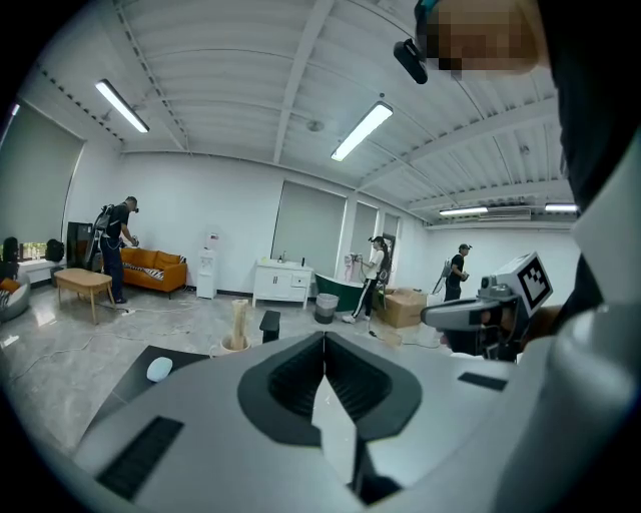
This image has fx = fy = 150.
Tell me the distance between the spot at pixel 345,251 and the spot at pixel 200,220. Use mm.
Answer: 3134 millimeters.
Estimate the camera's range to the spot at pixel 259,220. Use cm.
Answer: 284.8 centimeters.
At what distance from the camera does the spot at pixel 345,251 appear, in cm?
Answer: 353.5 centimeters.
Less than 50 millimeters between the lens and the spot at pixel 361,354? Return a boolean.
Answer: False
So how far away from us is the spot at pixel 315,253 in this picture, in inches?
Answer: 132.9 inches.
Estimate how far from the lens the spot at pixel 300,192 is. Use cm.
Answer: 315.7 centimeters.
